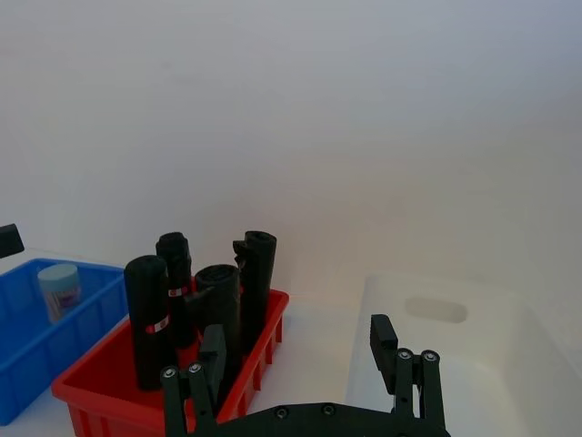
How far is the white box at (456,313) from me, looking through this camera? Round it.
roughly 46 centimetres
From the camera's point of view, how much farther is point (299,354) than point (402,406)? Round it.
roughly 38 centimetres
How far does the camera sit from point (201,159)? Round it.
roughly 59 centimetres
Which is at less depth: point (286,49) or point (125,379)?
point (125,379)
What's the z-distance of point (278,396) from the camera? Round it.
roughly 43 centimetres
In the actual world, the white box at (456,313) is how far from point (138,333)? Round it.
roughly 39 centimetres
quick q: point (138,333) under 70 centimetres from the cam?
yes
